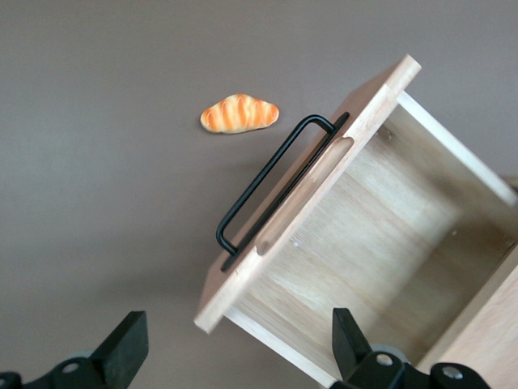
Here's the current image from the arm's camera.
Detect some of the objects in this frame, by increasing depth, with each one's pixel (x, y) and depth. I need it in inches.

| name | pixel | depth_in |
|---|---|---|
| wooden drawer | [396, 224] | 15.9 |
| croissant | [236, 113] | 20.6 |

